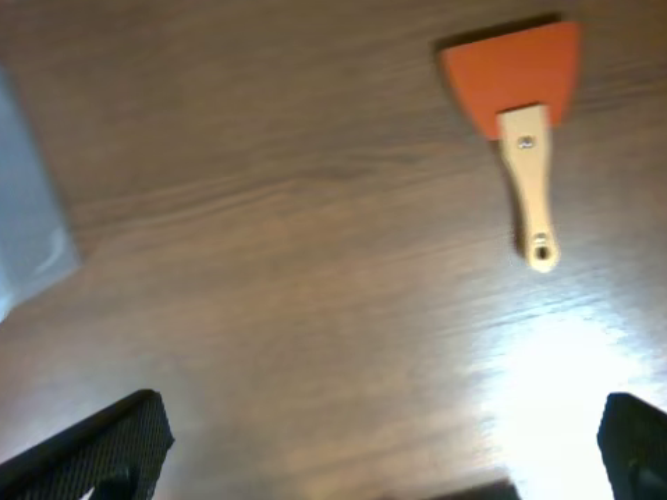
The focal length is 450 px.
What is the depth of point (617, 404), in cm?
8.8
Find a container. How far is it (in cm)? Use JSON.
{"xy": [7, 251], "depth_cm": 27.6}
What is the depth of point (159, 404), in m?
0.094
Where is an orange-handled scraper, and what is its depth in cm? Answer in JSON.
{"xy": [511, 70], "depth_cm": 32.9}
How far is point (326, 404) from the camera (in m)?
0.401
